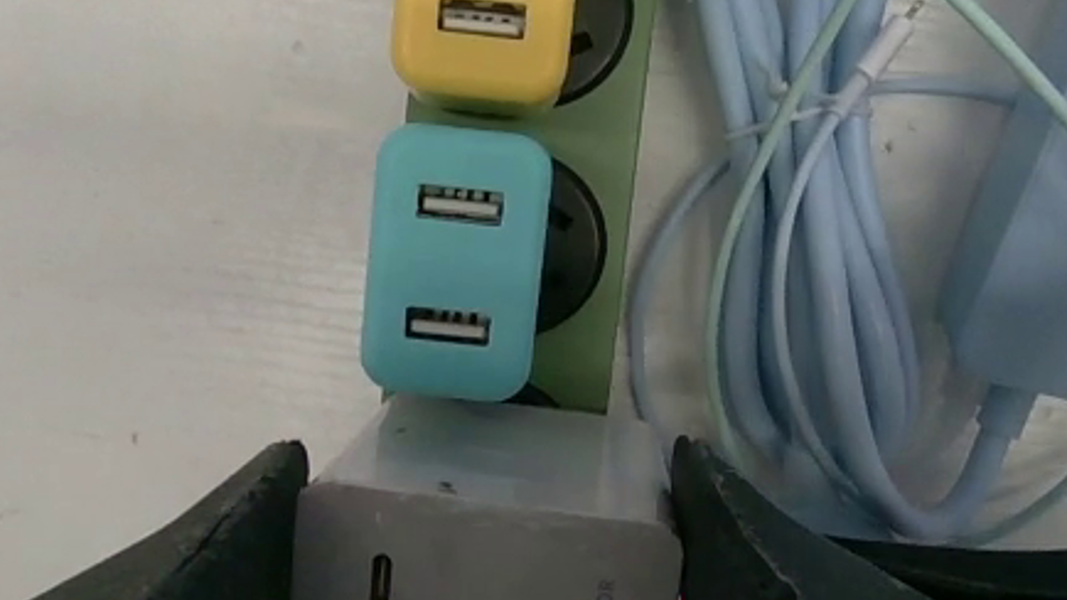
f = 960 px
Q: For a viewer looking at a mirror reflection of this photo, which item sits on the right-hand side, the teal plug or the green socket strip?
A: the teal plug
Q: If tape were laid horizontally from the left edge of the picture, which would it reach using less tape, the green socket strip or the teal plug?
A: the teal plug
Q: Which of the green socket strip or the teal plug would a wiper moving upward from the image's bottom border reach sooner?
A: the teal plug
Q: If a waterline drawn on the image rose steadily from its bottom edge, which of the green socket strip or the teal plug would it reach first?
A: the teal plug
